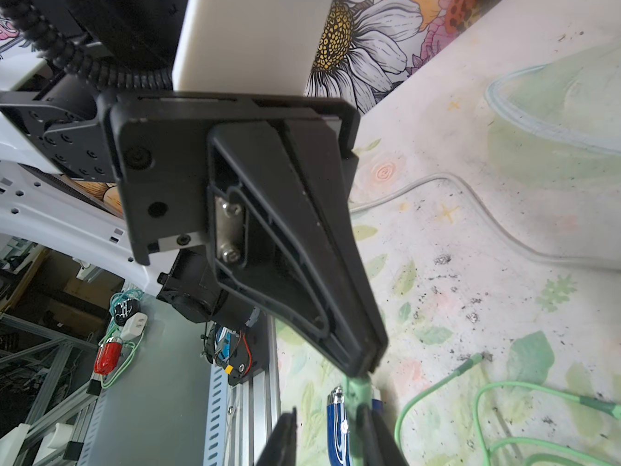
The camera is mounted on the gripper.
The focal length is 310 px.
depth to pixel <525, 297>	263 mm
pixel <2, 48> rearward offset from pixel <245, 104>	435 mm
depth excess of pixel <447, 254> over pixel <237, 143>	226 mm
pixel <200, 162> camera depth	117 mm
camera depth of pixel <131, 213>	120 mm
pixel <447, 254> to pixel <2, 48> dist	756 mm
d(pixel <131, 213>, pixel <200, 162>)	32 mm
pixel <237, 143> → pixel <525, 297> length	278 mm
